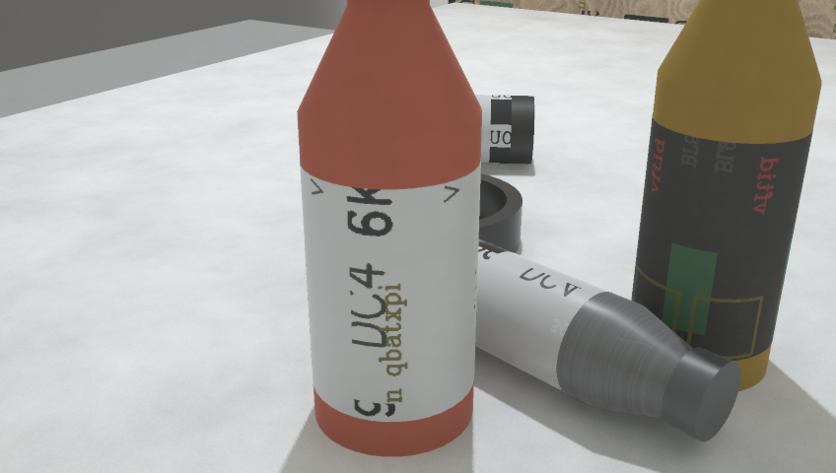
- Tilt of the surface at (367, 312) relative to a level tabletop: 90 degrees
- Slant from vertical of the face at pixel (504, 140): 2 degrees
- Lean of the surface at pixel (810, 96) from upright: 0 degrees
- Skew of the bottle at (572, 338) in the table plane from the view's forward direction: 43 degrees
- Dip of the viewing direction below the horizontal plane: 24 degrees
